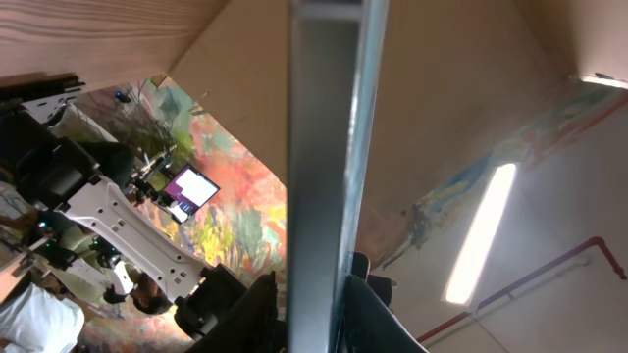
estimated 3D distance, pixel <528, 182> to pixel <189, 157>: 2.62 meters.
pixel <189, 157> range from camera: 2.54 meters.
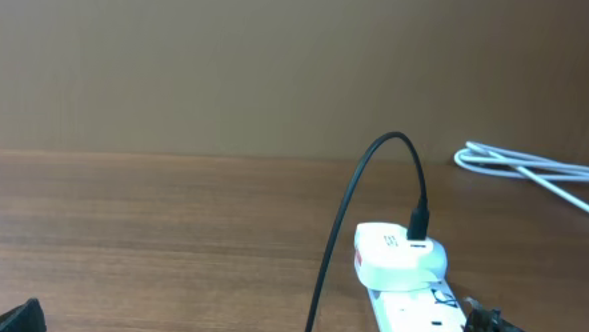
estimated 3D distance, pixel <508, 118> to pixel <111, 183>: 0.56 meters.
pixel <3, 255> range from camera: 0.39 meters.
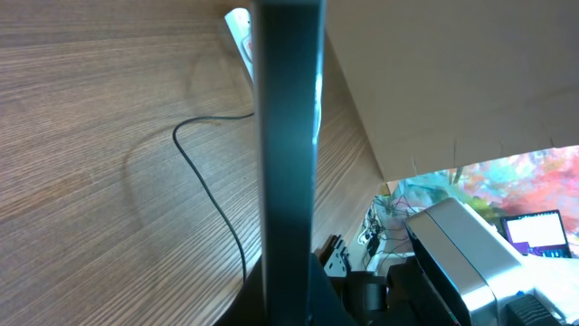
estimated 3D distance, pixel <446, 106> to pixel <205, 16>: 0.64 meters.
pixel <446, 106> range from camera: 0.79 meters.
